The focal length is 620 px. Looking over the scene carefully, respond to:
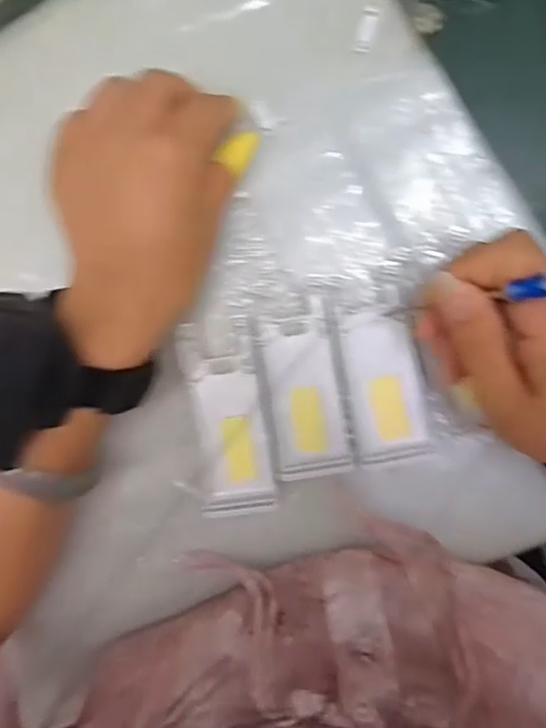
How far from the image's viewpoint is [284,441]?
0.34m

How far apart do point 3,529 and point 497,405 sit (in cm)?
23.4

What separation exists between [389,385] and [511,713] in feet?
0.51

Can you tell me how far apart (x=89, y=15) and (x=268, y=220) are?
155mm

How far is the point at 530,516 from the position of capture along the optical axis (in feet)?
1.11

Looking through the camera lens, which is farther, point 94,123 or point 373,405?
point 373,405

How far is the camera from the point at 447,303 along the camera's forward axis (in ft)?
0.86

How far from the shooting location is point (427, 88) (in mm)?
317

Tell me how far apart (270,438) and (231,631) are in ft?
0.32

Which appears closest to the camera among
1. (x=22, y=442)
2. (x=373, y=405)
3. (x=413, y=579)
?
(x=22, y=442)

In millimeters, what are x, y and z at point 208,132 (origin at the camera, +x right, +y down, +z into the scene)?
(-30, -110, 287)

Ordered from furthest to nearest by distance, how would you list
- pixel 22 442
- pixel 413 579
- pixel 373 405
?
pixel 373 405, pixel 413 579, pixel 22 442

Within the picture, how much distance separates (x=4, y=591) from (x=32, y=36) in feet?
0.98

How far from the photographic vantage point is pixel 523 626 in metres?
0.27

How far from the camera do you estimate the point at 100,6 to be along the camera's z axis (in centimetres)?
33.6

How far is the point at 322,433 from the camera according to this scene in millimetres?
335

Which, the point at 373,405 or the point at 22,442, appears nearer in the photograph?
the point at 22,442

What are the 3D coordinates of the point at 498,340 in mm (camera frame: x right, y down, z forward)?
(95, -10, 258)

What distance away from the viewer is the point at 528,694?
0.812 ft

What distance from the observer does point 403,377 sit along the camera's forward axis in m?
0.33

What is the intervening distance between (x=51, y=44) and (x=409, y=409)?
28.7 cm

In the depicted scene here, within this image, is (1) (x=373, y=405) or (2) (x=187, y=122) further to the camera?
(1) (x=373, y=405)

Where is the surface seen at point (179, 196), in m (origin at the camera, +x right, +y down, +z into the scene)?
(-0.042, -0.076, 0.273)
